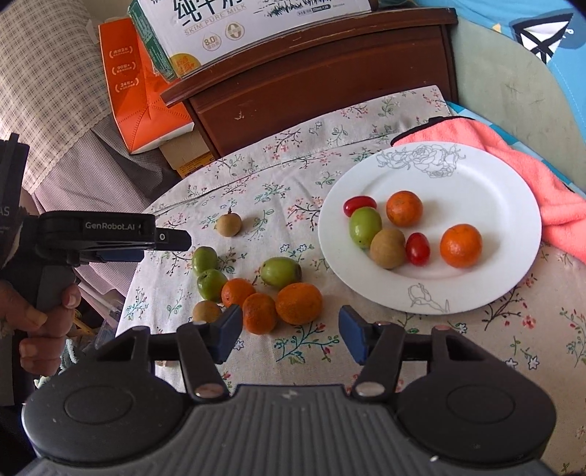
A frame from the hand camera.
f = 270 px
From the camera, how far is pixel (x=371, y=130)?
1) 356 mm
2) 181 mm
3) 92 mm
1) 356 mm
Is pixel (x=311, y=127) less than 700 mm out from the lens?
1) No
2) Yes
2) Yes
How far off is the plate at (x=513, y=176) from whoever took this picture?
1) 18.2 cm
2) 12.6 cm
1) 18.2 cm
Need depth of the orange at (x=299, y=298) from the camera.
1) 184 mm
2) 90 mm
1) 184 mm
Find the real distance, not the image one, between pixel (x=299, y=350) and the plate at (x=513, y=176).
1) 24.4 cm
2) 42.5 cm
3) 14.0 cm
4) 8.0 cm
1) 24.4 cm
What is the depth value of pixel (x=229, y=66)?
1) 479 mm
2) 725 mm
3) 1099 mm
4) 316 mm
4) 316 mm
